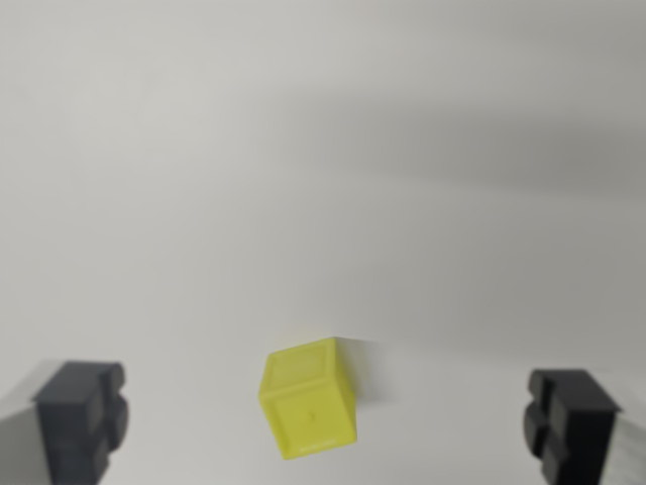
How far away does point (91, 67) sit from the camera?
1.094 feet

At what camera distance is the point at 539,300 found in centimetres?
37.9

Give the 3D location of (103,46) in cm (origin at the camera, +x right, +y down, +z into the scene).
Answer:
(-14.6, -12.6, 32.9)

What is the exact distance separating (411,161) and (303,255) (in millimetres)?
101

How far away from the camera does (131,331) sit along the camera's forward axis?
1.283ft

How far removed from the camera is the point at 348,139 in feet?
1.134

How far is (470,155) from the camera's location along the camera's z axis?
348 mm

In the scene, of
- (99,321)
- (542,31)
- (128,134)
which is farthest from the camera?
(99,321)

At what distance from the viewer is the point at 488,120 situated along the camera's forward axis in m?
0.341

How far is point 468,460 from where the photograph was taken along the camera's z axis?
423 millimetres

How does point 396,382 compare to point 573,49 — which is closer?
point 573,49

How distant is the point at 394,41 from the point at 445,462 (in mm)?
328

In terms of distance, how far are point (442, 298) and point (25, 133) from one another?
312 mm

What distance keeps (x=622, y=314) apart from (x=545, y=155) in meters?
0.137

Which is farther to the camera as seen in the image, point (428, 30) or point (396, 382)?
point (396, 382)

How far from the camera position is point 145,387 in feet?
1.331

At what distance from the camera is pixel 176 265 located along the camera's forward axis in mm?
374

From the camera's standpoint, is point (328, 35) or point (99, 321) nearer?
point (328, 35)

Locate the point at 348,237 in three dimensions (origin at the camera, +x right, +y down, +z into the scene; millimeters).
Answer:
(13, -4, 367)

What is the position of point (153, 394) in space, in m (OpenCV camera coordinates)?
(-0.140, 0.119, 0.407)

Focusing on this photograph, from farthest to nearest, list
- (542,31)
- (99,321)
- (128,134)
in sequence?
(99,321)
(128,134)
(542,31)

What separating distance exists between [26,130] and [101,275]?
0.110 meters

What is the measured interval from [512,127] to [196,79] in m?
0.211
